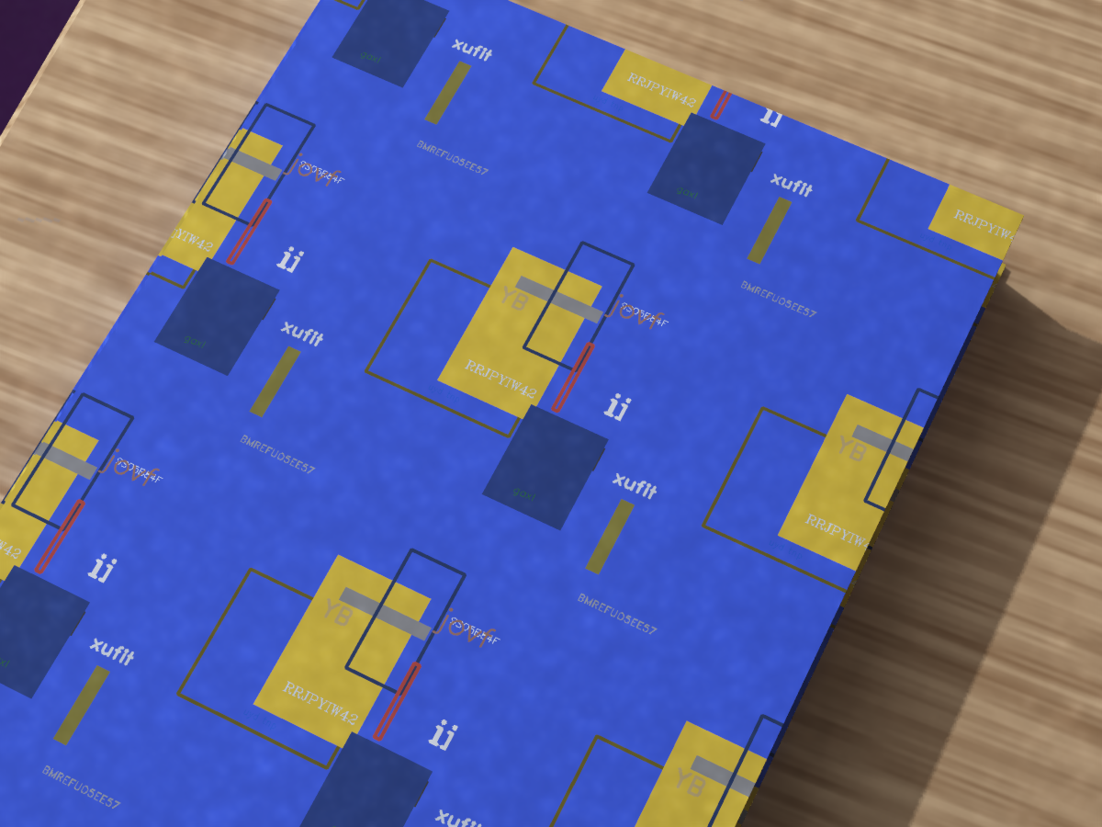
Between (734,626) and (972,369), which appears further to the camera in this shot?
(972,369)

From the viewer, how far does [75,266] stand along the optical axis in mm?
399

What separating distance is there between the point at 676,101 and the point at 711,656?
0.324 ft

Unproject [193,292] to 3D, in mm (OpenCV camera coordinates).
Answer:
(-59, -20, 376)

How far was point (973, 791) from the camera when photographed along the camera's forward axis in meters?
0.360

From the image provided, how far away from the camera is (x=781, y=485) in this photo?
360mm

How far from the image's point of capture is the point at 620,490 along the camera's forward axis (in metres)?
0.360

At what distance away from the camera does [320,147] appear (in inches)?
15.20

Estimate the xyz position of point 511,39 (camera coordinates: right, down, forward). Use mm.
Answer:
(-7, -65, 394)

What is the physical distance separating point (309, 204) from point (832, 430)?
0.313 feet

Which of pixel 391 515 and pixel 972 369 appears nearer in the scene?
pixel 391 515

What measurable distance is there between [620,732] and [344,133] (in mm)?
114

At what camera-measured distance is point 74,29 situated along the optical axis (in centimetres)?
41.9

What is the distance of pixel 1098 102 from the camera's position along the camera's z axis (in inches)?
16.10

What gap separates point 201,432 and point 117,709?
0.154 feet

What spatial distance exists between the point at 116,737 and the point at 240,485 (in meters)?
0.044

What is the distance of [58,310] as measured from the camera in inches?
15.59

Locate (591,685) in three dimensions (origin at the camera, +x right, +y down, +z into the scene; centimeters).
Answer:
(0.6, 4.2, 34.8)

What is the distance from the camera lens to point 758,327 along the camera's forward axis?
14.62 inches

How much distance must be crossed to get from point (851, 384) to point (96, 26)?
6.18 inches
